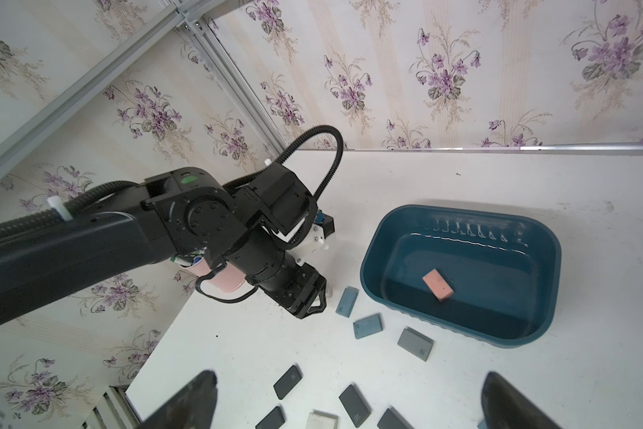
To place the grey eraser at pixel (418, 344) at the white eraser at pixel (321, 423), which direction across the image would it travel, left or right?
[a] right
[b] left
[b]
To move away from the white eraser at pixel (321, 423), should the gripper go up or down in the image?
[a] up
[b] down
[a]
To bring the white eraser at pixel (321, 423) to the pink eraser at pixel (434, 280), is the motion to the right or to the left in the image?
[a] right
[b] left
[a]
If someone slid the white eraser at pixel (321, 423) over to the grey eraser at pixel (418, 344), would it travel up or down in the frame?
[a] up
[b] down
[a]
Vertically in the frame, which direction is the pink eraser at pixel (434, 280) from the white eraser at pixel (321, 423): down or up?
[a] down
[b] up
[b]
